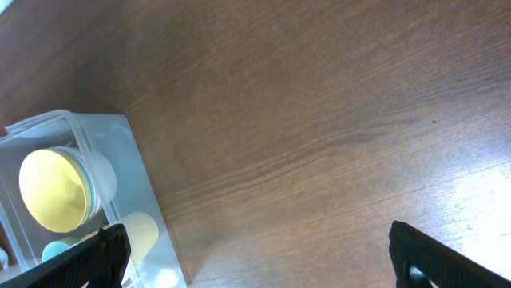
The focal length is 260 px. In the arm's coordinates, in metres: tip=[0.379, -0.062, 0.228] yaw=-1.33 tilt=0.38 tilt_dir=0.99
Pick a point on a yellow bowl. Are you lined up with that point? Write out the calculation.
Yellow bowl: pixel (53, 189)
Where the gripper would land: (304, 143)
Offset right in the image ≈ -0.336 m
Offset up in the image ≈ -0.069 m
Image right, in the arm's axes = (cos(yaw), sin(yaw)) = (cos(-1.33), sin(-1.33)) = (0.238, -0.971)
Image up, in the arm's axes = (-sin(yaw), cos(yaw)) = (0.971, 0.238)
Move = offset right · image right + offset up · image up = -0.336 · (0.238, -0.971) + (-0.069) · (0.971, 0.238) = (-0.147, 0.310) m
Goal = tip + move = (0.379, -0.062) + (-0.147, 0.310) = (0.232, 0.248) m
Distance to move = √((-0.147)² + 0.310²) = 0.343 m
Lined up (within 0.02 m)? 0.343 ≥ 0.02, so no
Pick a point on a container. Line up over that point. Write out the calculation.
Container: pixel (93, 135)
Where the gripper would land: (304, 143)
Offset right in the image ≈ -0.243 m
Offset up in the image ≈ 0.011 m
Image right, in the arm's axes = (cos(yaw), sin(yaw)) = (cos(-1.33), sin(-1.33)) = (0.238, -0.971)
Image up, in the arm's axes = (-sin(yaw), cos(yaw)) = (0.971, 0.238)
Move = offset right · image right + offset up · image up = -0.243 · (0.238, -0.971) + 0.011 · (0.971, 0.238) = (-0.047, 0.239) m
Goal = tip + move = (0.379, -0.062) + (-0.047, 0.239) = (0.332, 0.177) m
Distance to move = √((-0.047)² + 0.239²) = 0.244 m
Already lined up (within 0.02 m)? 0.244 ≥ 0.02, so no
